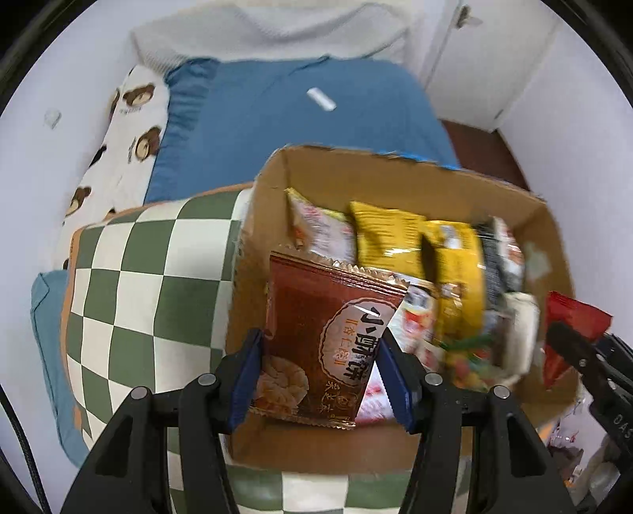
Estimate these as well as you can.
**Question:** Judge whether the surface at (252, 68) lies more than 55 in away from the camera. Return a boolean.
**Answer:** False

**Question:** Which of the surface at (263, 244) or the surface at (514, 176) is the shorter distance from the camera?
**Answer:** The surface at (263, 244)

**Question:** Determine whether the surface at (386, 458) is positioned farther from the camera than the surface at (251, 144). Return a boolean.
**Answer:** False

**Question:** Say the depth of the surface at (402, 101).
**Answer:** 33.3 in

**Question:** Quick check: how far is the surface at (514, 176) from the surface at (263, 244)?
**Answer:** 86.4 in

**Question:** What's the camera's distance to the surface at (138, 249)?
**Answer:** 10.4 in

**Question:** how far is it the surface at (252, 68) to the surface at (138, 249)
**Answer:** 45.2 in

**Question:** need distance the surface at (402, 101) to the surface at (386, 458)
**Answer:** 46.6 in

